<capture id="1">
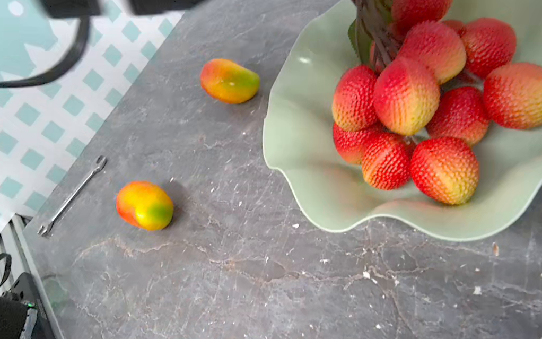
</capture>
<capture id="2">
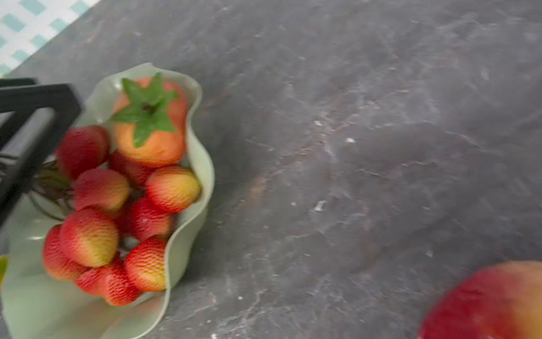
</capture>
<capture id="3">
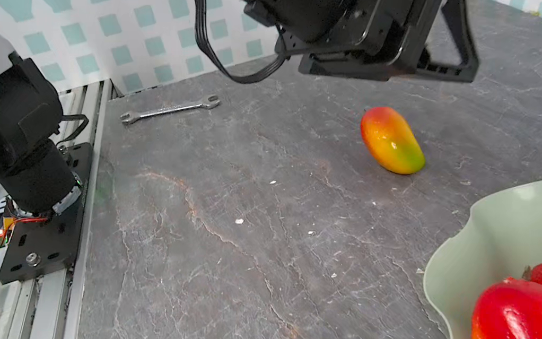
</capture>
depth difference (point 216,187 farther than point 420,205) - 60 mm
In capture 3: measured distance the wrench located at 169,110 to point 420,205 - 369 mm
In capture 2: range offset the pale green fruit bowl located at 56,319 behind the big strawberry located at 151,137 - 54 mm
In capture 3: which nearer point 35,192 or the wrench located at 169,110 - Point 35,192
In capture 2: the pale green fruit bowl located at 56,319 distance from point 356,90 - 283 mm
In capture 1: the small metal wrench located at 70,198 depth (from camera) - 556 mm
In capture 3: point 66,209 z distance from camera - 391 mm
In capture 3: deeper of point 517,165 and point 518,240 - Point 517,165
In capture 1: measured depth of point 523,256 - 197 mm
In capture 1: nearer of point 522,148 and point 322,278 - Point 522,148
